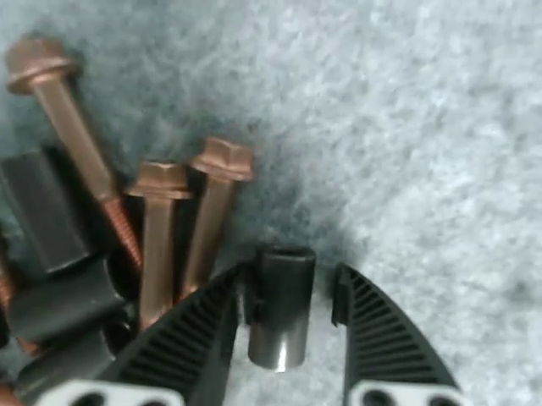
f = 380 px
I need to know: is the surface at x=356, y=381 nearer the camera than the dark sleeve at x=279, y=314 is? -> Yes
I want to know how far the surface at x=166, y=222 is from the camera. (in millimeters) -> 107 millimeters
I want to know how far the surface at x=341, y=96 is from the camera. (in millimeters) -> 113 millimeters
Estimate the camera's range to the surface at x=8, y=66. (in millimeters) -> 104 millimeters
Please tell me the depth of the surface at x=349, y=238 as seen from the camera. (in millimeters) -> 117 millimeters
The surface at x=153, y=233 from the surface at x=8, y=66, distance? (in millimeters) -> 60 millimeters
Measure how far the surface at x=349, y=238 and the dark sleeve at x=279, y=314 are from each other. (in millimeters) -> 31 millimeters
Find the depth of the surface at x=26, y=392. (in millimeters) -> 111 millimeters
